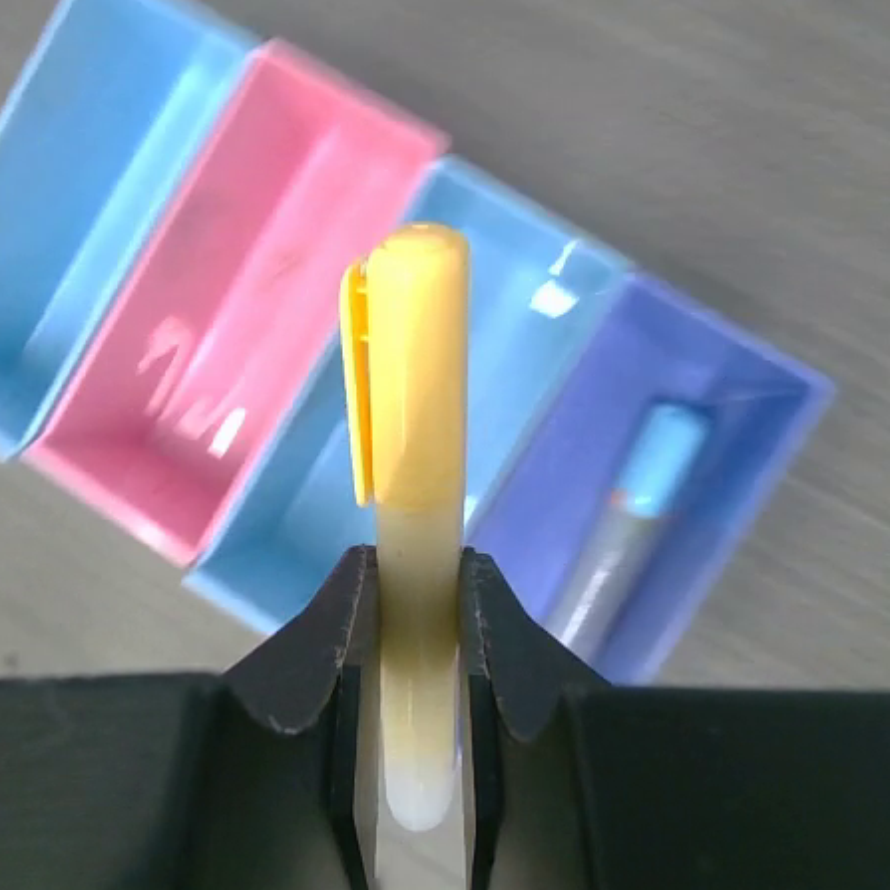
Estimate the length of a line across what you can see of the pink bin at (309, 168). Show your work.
Physical size ≈ 17.1 cm
Opposite edges: (106, 514), (358, 87)
Size in pixels = √((358 - 106)² + (514 - 87)²) = 496 px
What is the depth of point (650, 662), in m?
0.258
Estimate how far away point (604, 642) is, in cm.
31.1
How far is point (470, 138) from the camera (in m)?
0.327
